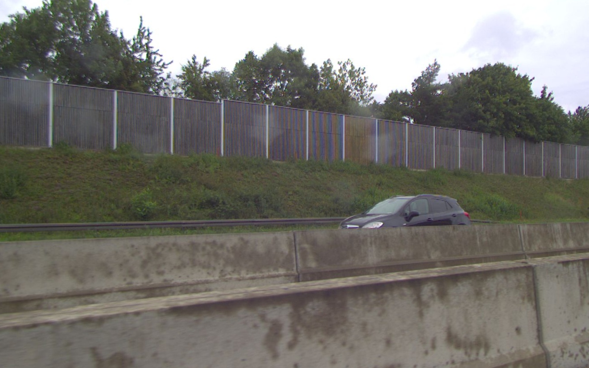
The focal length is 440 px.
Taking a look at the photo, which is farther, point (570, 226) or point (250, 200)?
point (250, 200)

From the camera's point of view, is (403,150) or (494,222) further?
(403,150)

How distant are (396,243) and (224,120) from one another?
2903cm

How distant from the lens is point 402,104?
4695cm

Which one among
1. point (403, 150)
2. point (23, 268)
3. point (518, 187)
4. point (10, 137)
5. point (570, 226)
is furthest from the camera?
point (518, 187)

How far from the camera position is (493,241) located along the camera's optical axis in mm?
9591

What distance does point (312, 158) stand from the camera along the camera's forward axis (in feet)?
124

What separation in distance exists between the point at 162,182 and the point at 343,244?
23.0 m

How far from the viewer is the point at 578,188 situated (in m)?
54.6

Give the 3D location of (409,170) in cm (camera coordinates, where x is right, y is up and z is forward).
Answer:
(1119, 125, 4287)

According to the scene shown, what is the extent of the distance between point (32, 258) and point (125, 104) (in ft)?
94.0

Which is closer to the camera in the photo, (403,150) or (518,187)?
(403,150)

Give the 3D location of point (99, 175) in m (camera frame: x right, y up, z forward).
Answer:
(-12.07, 0.49, 27.22)

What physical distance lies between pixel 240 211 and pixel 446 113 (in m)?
32.2

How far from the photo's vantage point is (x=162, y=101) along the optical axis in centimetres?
3311

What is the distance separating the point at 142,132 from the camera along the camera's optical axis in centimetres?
3238

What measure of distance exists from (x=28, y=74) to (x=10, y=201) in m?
10.9

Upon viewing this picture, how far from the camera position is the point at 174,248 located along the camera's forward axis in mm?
6170

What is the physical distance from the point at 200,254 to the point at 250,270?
79 cm

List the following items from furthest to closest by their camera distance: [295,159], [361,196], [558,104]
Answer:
1. [558,104]
2. [295,159]
3. [361,196]

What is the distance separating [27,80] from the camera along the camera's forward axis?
28796 mm

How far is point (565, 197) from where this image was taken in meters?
48.8

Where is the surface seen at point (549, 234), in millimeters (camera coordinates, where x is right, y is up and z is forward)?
(6273, -1188, 10765)
